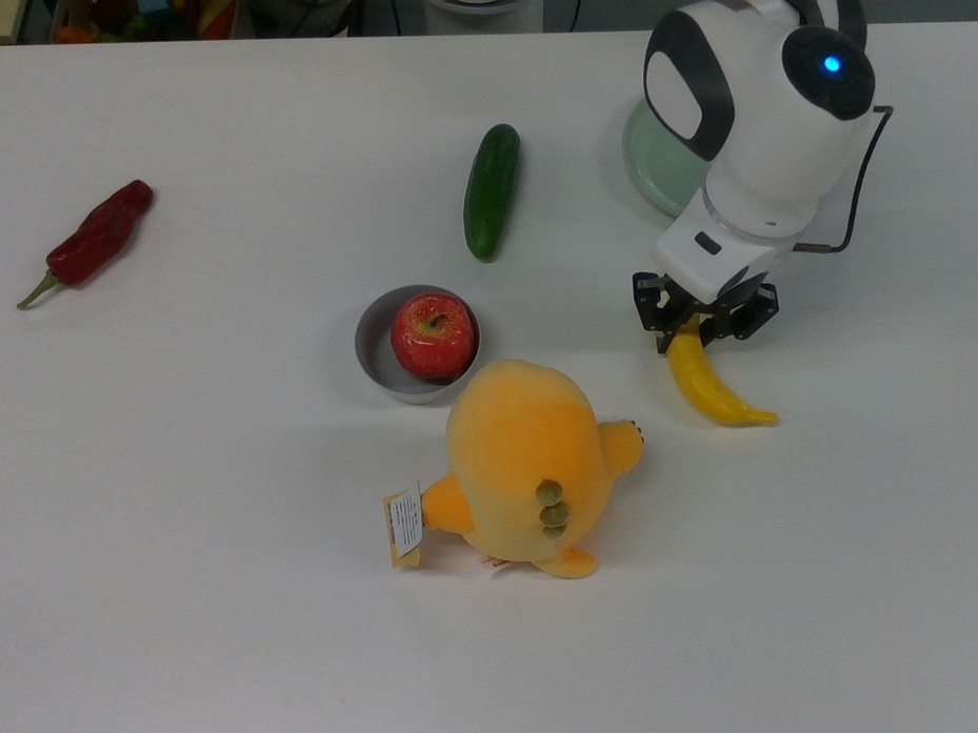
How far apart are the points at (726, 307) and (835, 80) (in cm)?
25.8
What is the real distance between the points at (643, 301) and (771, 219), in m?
0.171
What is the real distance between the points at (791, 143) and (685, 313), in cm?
24.1
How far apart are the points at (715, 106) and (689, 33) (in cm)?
5.8
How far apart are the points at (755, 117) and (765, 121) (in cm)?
0.9
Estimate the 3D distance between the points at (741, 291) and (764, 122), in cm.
18.3
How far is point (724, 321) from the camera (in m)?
0.854
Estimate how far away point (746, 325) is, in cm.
87.0
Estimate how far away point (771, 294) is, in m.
0.848
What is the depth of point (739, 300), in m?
0.793
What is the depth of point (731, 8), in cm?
67.4
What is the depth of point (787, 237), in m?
0.711
